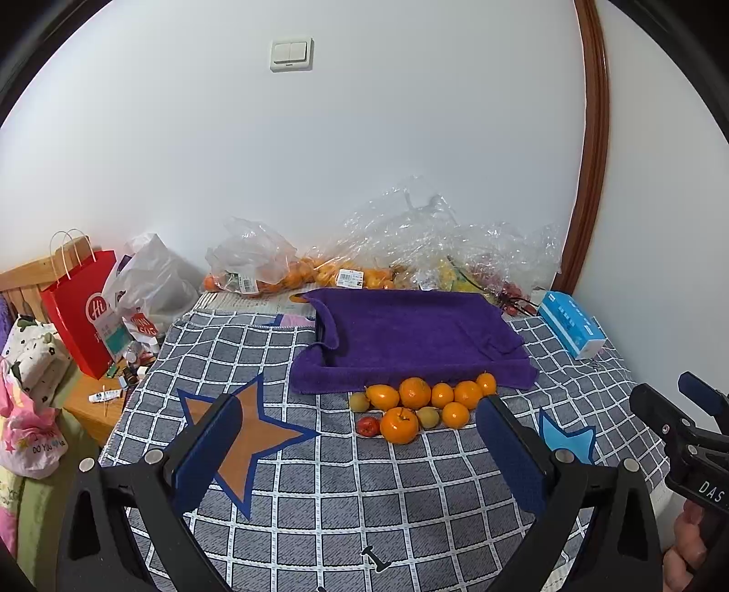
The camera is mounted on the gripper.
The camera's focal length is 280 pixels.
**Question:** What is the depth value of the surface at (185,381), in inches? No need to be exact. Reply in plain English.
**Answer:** Along the camera's viewing axis, the surface at (185,381) is 13 in out.

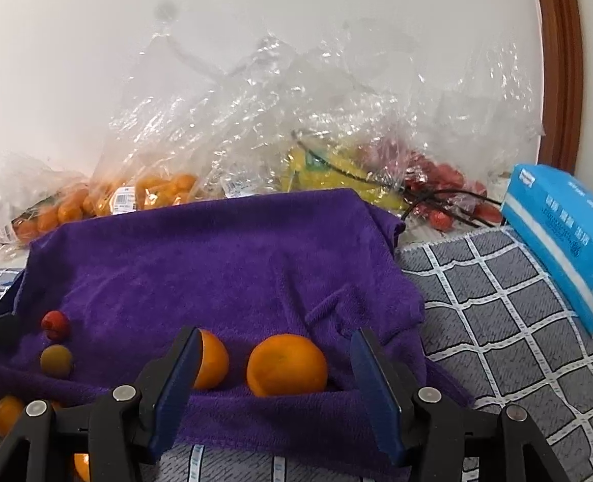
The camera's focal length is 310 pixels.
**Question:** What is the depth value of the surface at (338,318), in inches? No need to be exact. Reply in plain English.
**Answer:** Along the camera's viewing axis, the surface at (338,318) is 8 in out.

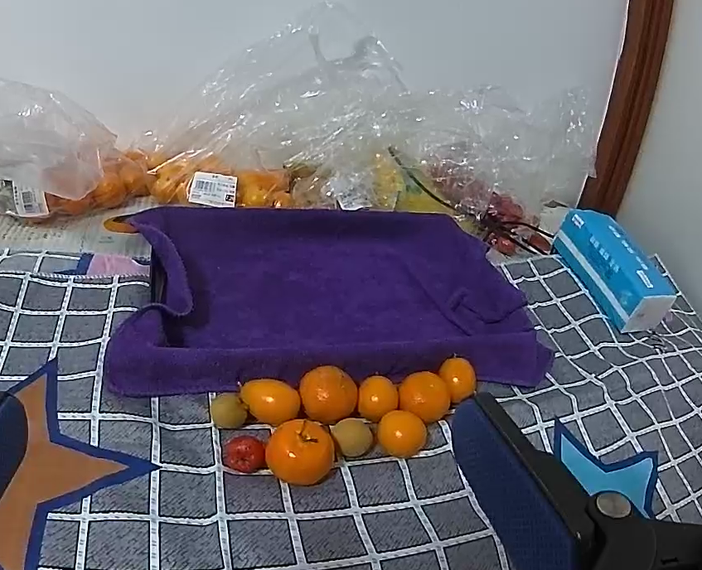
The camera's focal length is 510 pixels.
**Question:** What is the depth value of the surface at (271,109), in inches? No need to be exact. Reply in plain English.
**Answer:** Along the camera's viewing axis, the surface at (271,109) is 22 in out.

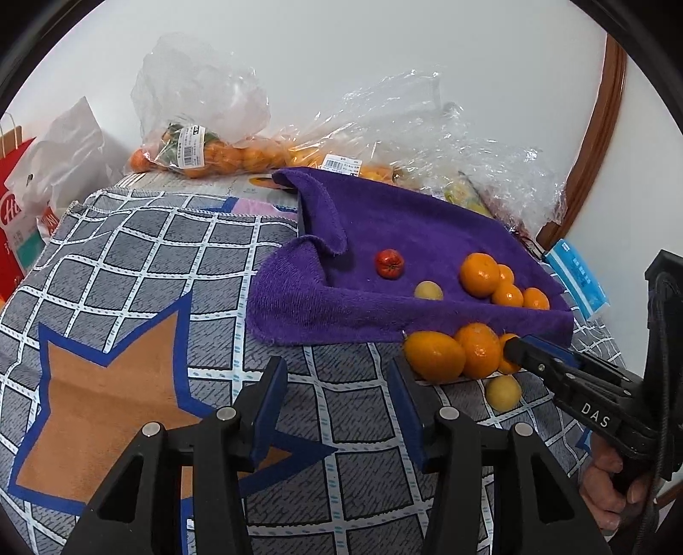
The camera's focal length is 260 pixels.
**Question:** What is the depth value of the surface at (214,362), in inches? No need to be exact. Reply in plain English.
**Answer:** Along the camera's viewing axis, the surface at (214,362) is 5 in out.

